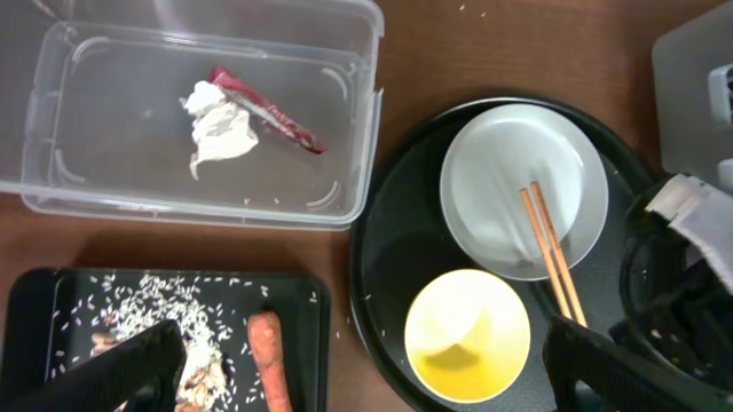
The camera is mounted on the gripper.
In the camera picture, the jaws need to travel toward the red wrapper by going up.
The red wrapper is positioned to the gripper's left.
The shallow black tray at <49, 290> lies ahead of the gripper tips, along the gripper axis, by 19.9 centimeters.
The straight-line distance between the gripper tips and the round tray at <406, 251> is 29.8 centimeters.
